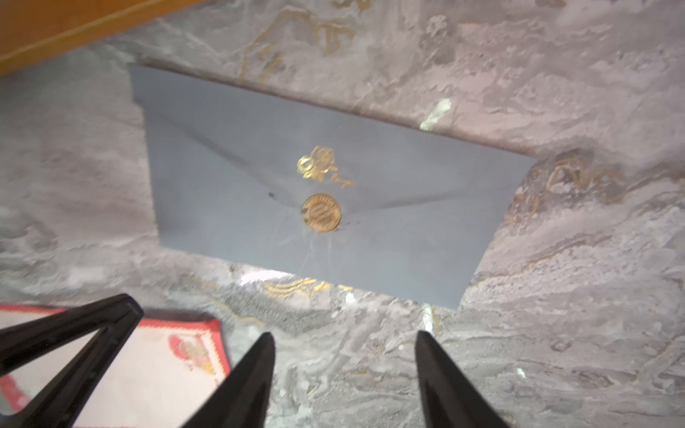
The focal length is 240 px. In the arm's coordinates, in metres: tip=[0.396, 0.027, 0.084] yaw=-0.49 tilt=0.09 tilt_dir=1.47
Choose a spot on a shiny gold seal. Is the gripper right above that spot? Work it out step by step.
Shiny gold seal: at (321, 214)
Spot straight below the gripper: (348, 247)
Gap right in the image ≈ -0.017 m
Gap up in the image ≈ 0.024 m
Image right, in the arm's axes = (cos(yaw), sin(yaw)) = (cos(-0.49), sin(-0.49)) = (0.882, -0.471)
Image up, in the arm's axes = (-sin(yaw), cos(yaw)) = (0.471, 0.882)
Move = gap right × image right + gap up × image up = -0.017 × (0.882, -0.471) + 0.024 × (0.471, 0.882) = (-0.004, 0.029) m
Target = tip + move = (0.396, 0.027) + (-0.004, 0.029) = (0.392, 0.056) m
Length of the move = √((-0.004)² + 0.029²) = 0.029 m
Lined up (within 0.02 m)? 0.029 ≥ 0.02, so no
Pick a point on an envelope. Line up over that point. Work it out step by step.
Envelope: at (259, 148)
Spot straight below the gripper: (348, 247)
Gap right in the image ≈ -0.053 m
Gap up in the image ≈ 0.061 m
Image right, in the arm's axes = (cos(yaw), sin(yaw)) = (cos(-0.49), sin(-0.49)) = (0.882, -0.471)
Image up, in the arm's axes = (-sin(yaw), cos(yaw)) = (0.471, 0.882)
Move = gap right × image right + gap up × image up = -0.053 × (0.882, -0.471) + 0.061 × (0.471, 0.882) = (-0.018, 0.079) m
Target = tip + move = (0.396, 0.027) + (-0.018, 0.079) = (0.378, 0.106) m
Length of the move = √((-0.018)² + 0.079²) = 0.081 m
Lined up before moving (within 0.02 m)? 0.081 ≥ 0.02, so no
